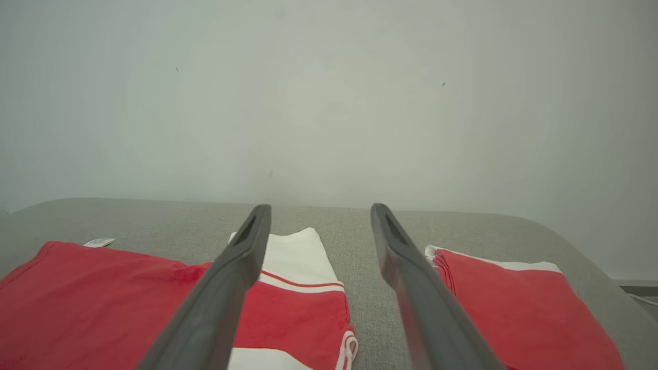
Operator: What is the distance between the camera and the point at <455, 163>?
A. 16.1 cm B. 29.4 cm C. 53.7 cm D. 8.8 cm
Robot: C. 53.7 cm
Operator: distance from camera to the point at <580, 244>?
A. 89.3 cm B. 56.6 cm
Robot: B. 56.6 cm
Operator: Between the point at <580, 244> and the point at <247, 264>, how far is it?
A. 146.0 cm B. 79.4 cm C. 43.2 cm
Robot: B. 79.4 cm
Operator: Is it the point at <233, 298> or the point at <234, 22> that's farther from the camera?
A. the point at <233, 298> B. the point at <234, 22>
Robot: B. the point at <234, 22>
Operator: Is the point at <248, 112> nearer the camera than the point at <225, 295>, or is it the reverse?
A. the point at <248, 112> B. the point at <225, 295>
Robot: B. the point at <225, 295>
